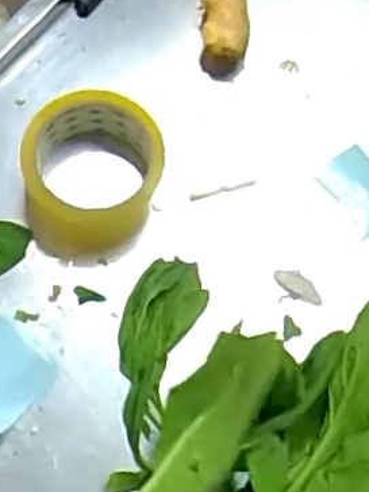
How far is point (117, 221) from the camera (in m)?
0.524
